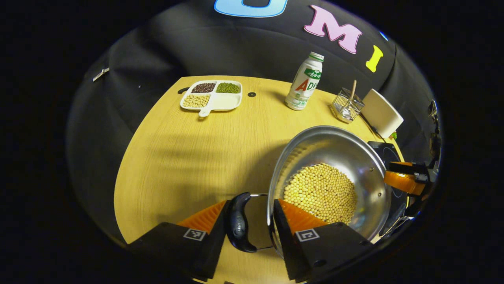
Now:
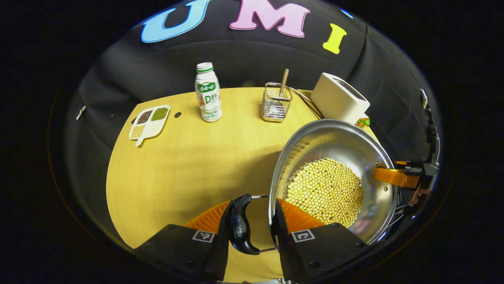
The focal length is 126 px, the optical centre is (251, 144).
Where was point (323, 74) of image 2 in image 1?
[372, 90]
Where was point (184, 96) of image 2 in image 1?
[249, 79]
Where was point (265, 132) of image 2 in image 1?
hidden
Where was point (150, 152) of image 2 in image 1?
[225, 130]
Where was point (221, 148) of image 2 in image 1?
hidden
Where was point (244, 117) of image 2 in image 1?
[322, 113]
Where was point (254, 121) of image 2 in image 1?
[332, 119]
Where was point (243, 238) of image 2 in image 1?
on the gripper
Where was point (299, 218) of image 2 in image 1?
on the gripper
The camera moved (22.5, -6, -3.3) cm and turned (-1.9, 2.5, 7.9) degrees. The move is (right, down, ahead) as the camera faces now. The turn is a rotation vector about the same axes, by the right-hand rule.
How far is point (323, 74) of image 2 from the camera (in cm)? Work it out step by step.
In image 1: (372, 90)
Lens distortion: too large to triangulate
Depth: about 37.1 cm
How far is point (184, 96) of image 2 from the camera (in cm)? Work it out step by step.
In image 1: (249, 79)
Lens distortion: too large to triangulate
Depth: about 45.4 cm
